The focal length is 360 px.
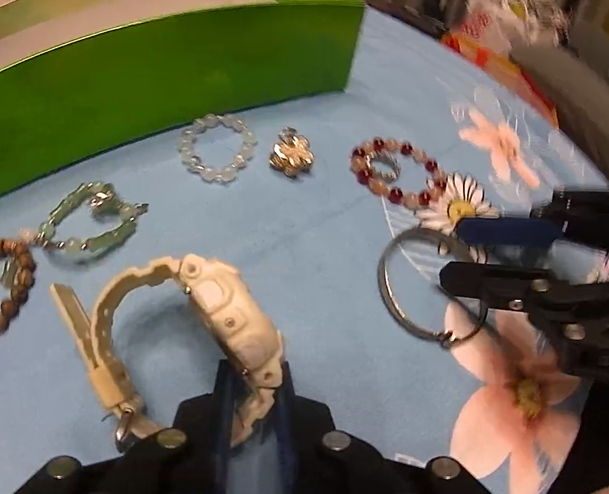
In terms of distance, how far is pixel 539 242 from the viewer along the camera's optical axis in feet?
0.52

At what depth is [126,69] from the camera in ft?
0.48

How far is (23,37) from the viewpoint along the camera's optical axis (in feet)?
0.70

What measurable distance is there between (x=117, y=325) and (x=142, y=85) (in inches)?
4.82

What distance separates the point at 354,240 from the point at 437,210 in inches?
2.43

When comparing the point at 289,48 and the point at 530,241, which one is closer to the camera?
the point at 530,241

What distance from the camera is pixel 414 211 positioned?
193 millimetres

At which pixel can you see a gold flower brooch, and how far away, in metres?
[291, 160], 0.181 metres

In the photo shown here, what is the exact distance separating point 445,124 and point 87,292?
0.27 m

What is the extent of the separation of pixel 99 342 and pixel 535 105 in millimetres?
913

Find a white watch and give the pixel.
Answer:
(199, 302)

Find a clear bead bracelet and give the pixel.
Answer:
(217, 150)

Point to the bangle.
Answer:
(421, 284)

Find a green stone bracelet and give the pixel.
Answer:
(89, 231)

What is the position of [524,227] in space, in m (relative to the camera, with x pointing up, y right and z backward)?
(0.012, 0.113, -0.160)

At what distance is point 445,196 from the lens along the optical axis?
0.677 feet

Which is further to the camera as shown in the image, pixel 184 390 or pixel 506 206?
pixel 506 206

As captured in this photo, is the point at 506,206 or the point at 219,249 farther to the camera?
the point at 506,206

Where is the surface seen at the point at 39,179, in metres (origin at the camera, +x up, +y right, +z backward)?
(0.042, -0.146, -0.159)

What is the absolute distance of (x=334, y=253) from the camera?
0.17 metres

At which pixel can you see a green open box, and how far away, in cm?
(135,86), 15.8 cm

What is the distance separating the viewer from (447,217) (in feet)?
0.64

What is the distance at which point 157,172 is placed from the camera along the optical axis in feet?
0.57
